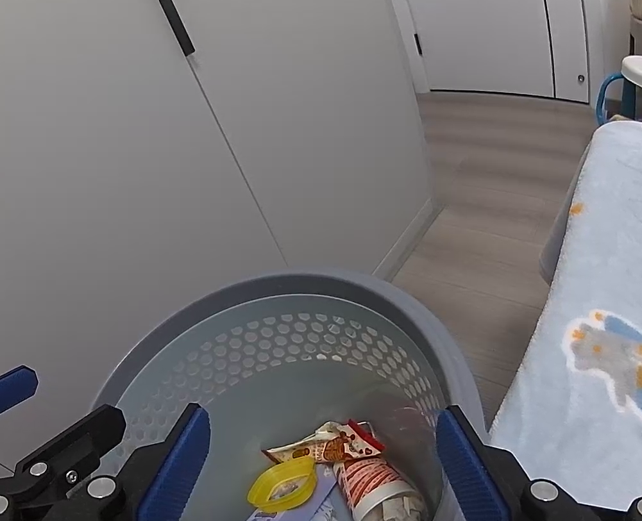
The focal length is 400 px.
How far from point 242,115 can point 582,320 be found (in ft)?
1.59

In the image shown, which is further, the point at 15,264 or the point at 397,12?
the point at 397,12

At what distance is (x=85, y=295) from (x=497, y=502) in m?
0.46

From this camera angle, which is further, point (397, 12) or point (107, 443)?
point (397, 12)

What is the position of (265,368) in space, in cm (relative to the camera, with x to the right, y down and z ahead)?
(-4.9, 9.4, 33.4)

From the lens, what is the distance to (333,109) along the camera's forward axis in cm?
66.4

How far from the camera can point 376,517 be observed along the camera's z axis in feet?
1.00

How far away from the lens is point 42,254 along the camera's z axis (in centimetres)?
34.9

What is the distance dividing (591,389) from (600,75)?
1.67 metres

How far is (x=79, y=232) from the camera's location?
38.1cm

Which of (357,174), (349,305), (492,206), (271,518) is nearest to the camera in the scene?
(349,305)

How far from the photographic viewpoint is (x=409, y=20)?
5.193ft

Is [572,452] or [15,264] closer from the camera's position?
[572,452]

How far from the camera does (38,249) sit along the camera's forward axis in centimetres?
34.4

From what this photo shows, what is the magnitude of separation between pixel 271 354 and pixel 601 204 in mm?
307

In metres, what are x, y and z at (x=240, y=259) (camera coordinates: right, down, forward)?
(-0.119, -0.002, 0.576)

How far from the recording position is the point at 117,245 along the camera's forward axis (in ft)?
1.38

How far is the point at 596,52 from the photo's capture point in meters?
1.13

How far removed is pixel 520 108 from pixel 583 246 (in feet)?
4.98

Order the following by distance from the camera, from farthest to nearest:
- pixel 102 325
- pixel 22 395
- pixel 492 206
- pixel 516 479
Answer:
pixel 492 206
pixel 102 325
pixel 22 395
pixel 516 479

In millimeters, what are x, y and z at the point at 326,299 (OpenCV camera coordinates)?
(4, 28, 277)

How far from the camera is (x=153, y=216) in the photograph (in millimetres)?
453

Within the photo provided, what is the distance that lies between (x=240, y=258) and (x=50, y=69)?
377mm
